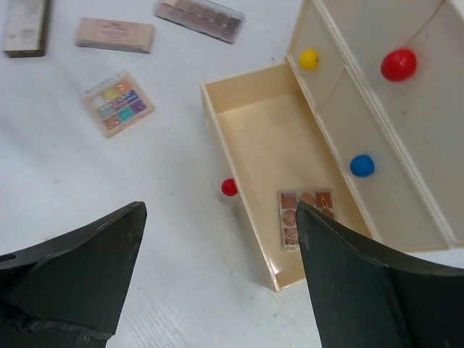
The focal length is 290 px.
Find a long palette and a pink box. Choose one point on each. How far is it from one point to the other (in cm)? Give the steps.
Long palette: at (200, 18), depth ≈ 42.1 cm
Pink box: at (114, 34), depth ≈ 39.8 cm
Gap in the image plane ≈ 12.4 cm
Depth gap = 42.1 − 39.8 = 2.3 cm
Distance = √(gap in the image plane² + depth gap²) = √(12.4² + 2.3²) = 12.6 cm
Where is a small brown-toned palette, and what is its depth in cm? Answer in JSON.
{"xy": [289, 218], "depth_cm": 33.1}
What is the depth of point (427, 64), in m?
0.157
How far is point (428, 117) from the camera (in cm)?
16.6
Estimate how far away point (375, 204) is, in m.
0.241
